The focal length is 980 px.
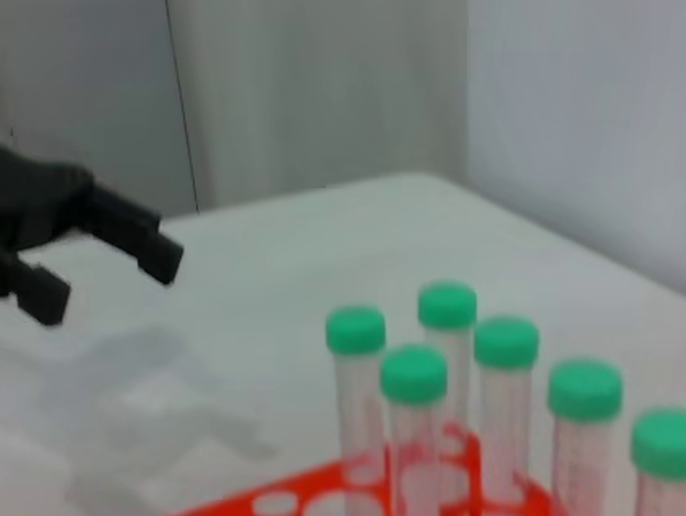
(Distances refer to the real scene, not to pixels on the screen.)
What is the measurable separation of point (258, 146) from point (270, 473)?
35.37 inches

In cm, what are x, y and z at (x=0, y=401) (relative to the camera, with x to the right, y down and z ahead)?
(-19.9, 8.3, 56.2)

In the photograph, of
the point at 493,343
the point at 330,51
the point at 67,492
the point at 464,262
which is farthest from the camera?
the point at 330,51

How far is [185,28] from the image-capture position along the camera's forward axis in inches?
59.09

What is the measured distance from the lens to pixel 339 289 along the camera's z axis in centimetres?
68.7

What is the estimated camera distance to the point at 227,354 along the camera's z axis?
1.978 ft

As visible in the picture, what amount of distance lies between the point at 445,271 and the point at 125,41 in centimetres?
101.4

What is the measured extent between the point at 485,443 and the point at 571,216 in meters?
0.434

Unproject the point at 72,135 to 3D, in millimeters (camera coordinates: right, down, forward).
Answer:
(-448, -203, 1608)

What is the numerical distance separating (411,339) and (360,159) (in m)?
0.475

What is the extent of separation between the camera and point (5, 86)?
60.66 inches

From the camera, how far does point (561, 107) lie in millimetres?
735

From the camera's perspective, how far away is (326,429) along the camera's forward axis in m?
0.522

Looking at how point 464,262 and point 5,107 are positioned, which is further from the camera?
point 5,107

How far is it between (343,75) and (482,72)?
0.865 feet

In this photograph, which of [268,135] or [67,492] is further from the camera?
[268,135]

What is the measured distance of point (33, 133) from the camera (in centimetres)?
159.2

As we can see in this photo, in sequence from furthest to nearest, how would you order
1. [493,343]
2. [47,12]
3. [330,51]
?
1. [47,12]
2. [330,51]
3. [493,343]

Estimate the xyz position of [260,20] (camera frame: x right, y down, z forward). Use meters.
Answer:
(-0.103, -0.295, 1.219)

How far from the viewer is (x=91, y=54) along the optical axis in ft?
5.116

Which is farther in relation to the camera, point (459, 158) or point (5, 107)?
point (5, 107)

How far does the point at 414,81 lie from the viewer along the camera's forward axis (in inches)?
36.11

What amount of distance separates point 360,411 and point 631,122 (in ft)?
1.281
